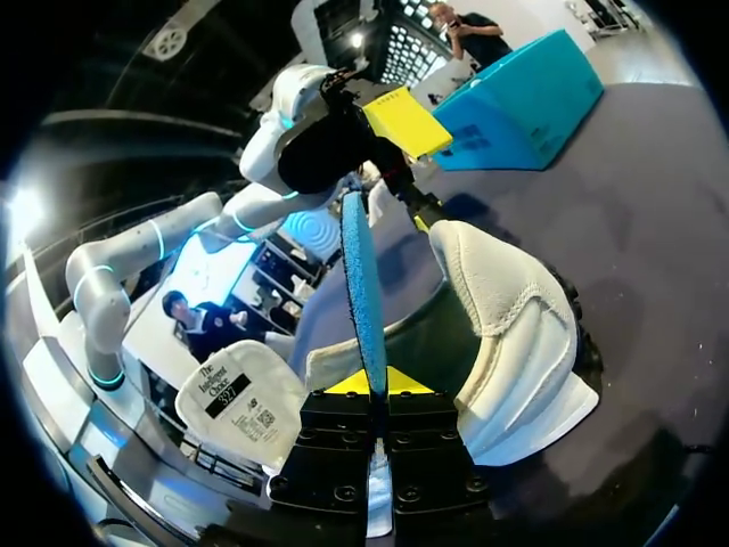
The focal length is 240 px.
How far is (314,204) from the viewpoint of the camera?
382 mm

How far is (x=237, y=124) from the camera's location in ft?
14.224

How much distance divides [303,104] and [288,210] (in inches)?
9.25

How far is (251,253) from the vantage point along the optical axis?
1.840 m

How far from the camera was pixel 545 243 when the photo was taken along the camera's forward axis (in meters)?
0.183

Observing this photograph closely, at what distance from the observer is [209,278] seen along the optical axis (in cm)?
181.2

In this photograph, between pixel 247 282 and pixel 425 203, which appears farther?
pixel 247 282

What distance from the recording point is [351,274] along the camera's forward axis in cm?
8.6

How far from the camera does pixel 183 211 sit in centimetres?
43.5

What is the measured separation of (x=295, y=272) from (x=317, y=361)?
4.619m

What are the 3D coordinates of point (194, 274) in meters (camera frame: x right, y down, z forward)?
(-1.763, -0.057, 1.768)

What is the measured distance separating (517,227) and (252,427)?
0.294 meters

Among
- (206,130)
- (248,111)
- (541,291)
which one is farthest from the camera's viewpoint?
(248,111)

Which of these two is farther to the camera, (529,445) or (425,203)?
(425,203)

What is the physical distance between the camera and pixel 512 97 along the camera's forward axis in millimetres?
191

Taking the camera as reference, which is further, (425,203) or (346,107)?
(425,203)

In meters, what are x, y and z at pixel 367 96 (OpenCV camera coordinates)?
(-0.007, -0.095, 0.097)

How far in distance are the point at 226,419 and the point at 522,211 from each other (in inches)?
12.93

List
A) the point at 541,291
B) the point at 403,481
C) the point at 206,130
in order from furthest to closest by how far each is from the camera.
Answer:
the point at 206,130
the point at 541,291
the point at 403,481

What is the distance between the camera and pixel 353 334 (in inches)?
15.07

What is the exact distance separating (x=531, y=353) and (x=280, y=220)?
492mm

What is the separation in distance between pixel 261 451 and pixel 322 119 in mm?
240

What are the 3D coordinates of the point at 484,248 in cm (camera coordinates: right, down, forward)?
(3.7, -1.1, 8.0)
